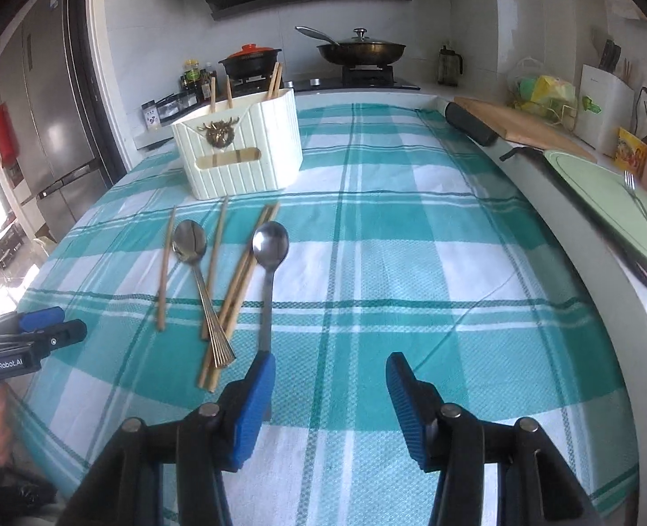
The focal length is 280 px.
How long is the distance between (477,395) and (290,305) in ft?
0.505

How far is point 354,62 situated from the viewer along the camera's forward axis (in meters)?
0.749

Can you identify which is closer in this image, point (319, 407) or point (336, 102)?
point (319, 407)

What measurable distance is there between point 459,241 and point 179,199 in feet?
1.308

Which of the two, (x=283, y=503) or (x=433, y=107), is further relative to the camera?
(x=433, y=107)

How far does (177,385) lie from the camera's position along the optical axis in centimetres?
16.6

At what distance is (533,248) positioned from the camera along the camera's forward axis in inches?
9.09

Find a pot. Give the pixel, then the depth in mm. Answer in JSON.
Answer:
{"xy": [251, 60], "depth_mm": 783}

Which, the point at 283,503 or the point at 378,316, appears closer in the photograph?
the point at 283,503

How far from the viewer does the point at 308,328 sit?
19.7cm

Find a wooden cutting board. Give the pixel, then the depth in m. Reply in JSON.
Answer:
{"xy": [512, 120], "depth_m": 0.369}

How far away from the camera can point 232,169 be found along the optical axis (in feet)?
1.103

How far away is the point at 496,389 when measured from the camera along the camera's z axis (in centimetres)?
14.1

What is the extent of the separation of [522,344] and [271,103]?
1.137ft

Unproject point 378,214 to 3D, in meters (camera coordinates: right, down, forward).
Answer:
(0.060, -0.053, 0.294)

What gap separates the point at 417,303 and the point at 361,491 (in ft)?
0.461

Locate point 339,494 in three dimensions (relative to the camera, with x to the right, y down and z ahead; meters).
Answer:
(0.008, 0.124, 0.109)

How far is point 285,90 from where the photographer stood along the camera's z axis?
362 millimetres

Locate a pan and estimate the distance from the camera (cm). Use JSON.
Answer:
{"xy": [363, 49], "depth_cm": 69.1}

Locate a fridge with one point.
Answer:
(43, 109)

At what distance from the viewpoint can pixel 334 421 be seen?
144 mm

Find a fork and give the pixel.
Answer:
[631, 189]
